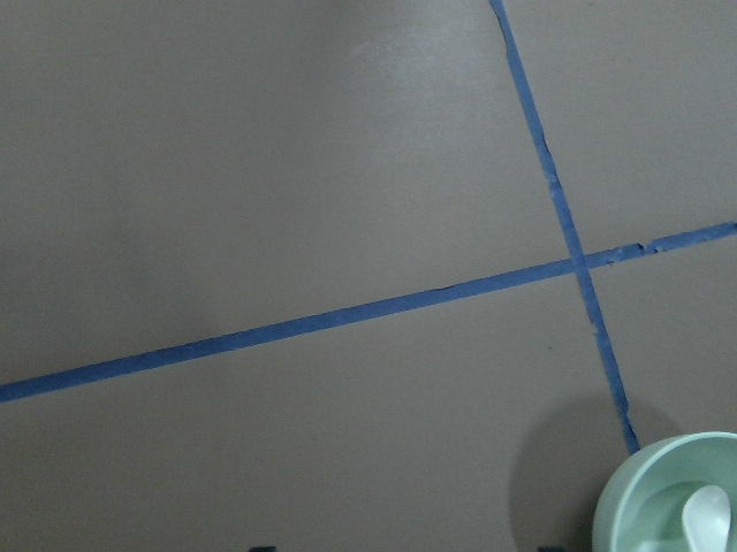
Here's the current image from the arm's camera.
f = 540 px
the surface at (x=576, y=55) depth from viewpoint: 389 mm
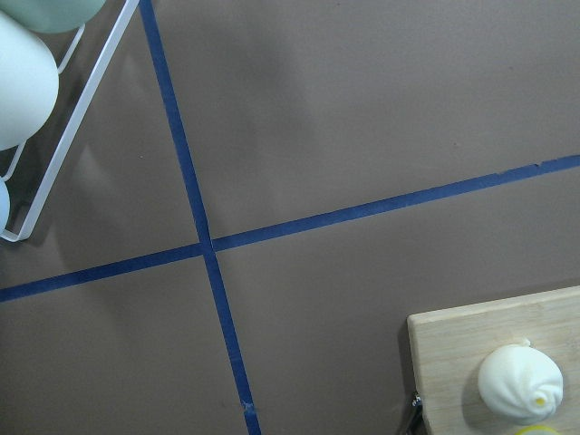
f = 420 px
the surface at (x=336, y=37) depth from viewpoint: 320 mm
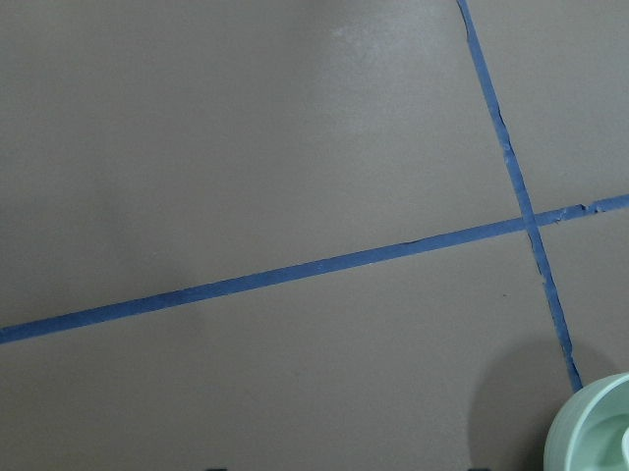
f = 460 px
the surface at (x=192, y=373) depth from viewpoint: 299 mm
